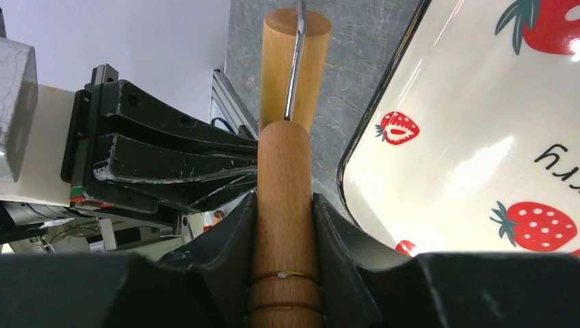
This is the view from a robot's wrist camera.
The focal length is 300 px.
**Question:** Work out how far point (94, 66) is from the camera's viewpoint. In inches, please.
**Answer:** 23.3in

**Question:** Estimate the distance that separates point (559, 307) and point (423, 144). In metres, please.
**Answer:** 0.234m

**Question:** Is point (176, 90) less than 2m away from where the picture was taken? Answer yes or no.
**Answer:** Yes

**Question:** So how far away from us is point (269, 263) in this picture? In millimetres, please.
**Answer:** 106mm

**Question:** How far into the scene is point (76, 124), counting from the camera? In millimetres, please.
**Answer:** 144mm

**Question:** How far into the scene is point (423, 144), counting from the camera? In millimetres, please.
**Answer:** 246mm

